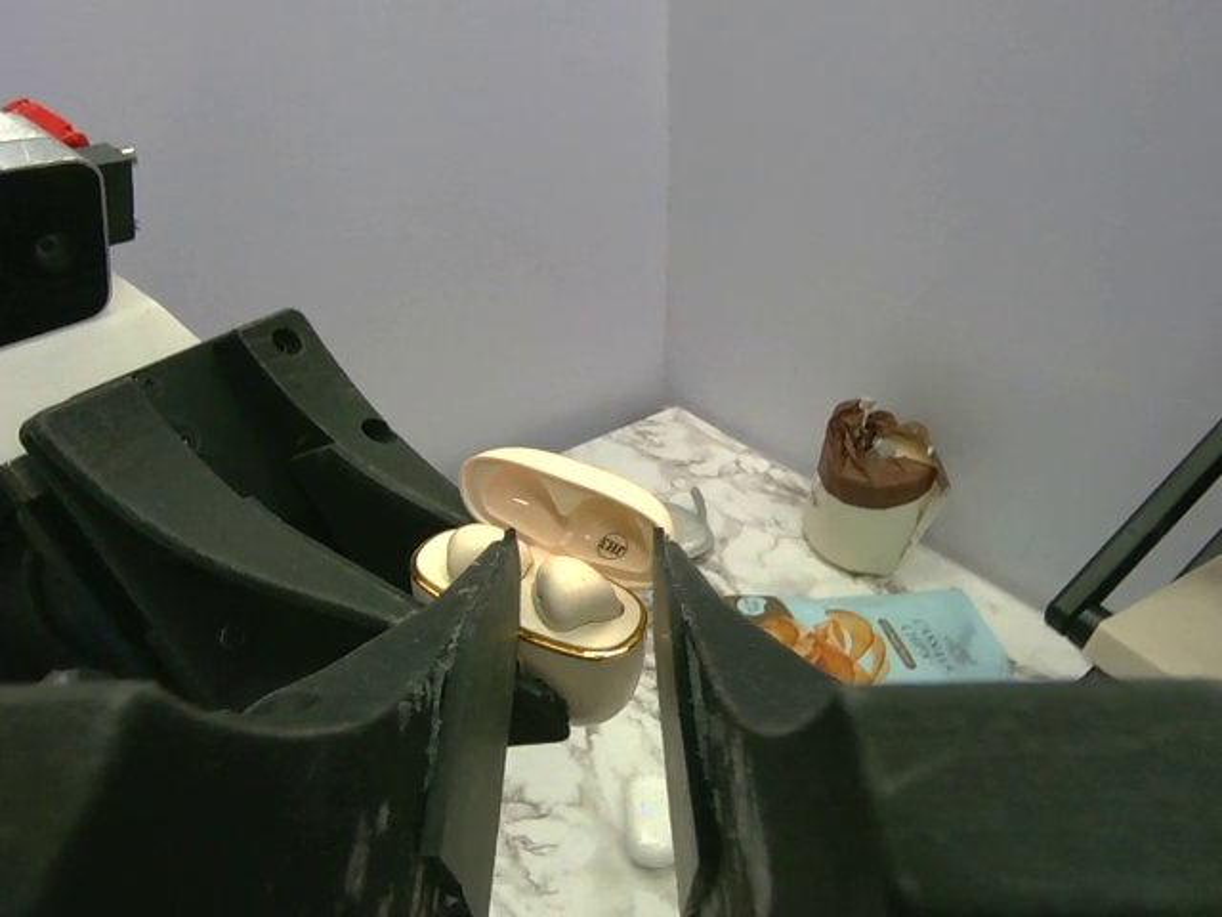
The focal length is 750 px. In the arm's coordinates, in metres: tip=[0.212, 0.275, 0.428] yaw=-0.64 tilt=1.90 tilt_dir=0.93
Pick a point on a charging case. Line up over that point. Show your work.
Charging case: pixel (579, 511)
Where the gripper would land: (585, 569)
Gap right in the picture ≈ -0.002 m
Gap up in the picture ≈ 0.016 m
Picture right, in the arm's axes = (cos(yaw), sin(yaw)) = (cos(-0.64), sin(-0.64)) = (0.802, -0.597)
Picture up, in the arm's axes = (-sin(yaw), cos(yaw)) = (0.597, 0.802)
Move = gap right × picture right + gap up × picture up = -0.002 × (0.802, -0.597) + 0.016 × (0.597, 0.802) = (0.008, 0.014) m
Target = tip + move = (0.212, 0.275) + (0.008, 0.014) = (0.220, 0.289) m
Length of the move = √(0.008² + 0.014²) = 0.016 m
Already lined up (within 0.02 m)? 0.016 < 0.02, so yes
